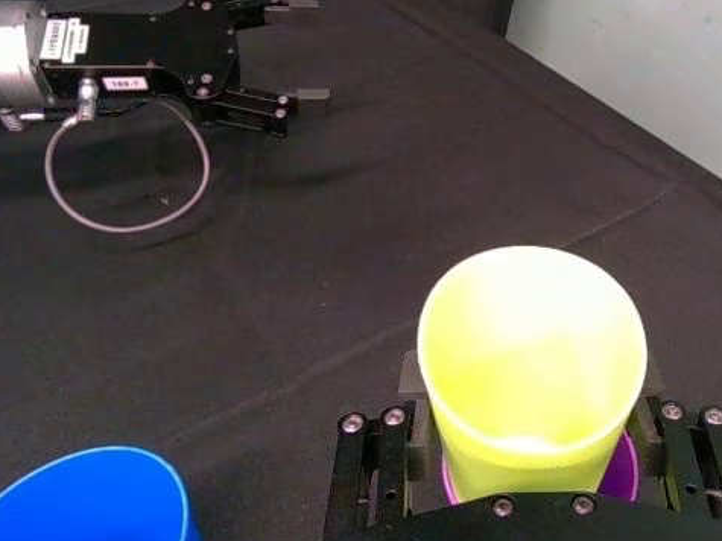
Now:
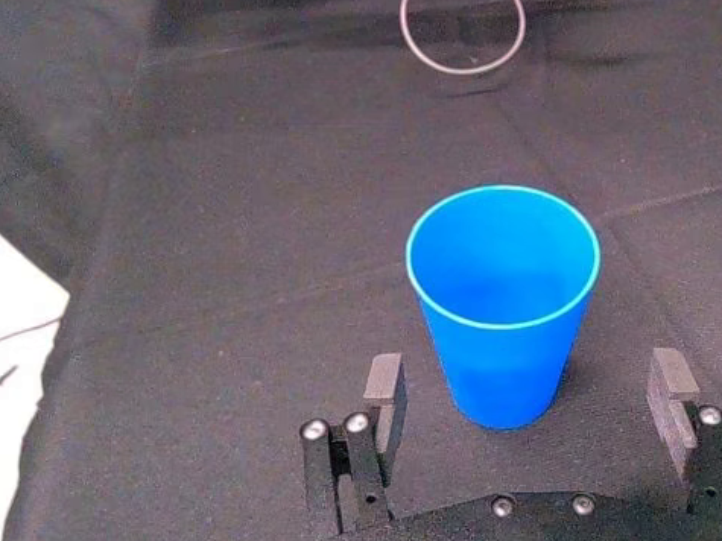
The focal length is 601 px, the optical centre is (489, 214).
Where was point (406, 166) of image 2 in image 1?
[71, 355]
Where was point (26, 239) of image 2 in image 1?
out of view
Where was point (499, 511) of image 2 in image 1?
on the gripper
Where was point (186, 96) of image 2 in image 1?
out of view
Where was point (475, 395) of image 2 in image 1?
out of view
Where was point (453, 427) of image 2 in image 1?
out of view
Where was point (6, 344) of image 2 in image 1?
out of view
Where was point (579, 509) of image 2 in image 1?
on the gripper
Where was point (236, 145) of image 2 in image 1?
out of view
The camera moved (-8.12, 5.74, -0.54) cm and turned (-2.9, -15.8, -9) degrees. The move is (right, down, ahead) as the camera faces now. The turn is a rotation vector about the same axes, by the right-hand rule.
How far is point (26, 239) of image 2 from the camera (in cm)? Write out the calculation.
Same point in image 1: out of view, so can't triangulate
Depth ~ 115.3 cm
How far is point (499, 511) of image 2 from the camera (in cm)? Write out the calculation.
Same point in image 1: it moves with the camera, so can't triangulate
Depth ~ 12.1 cm
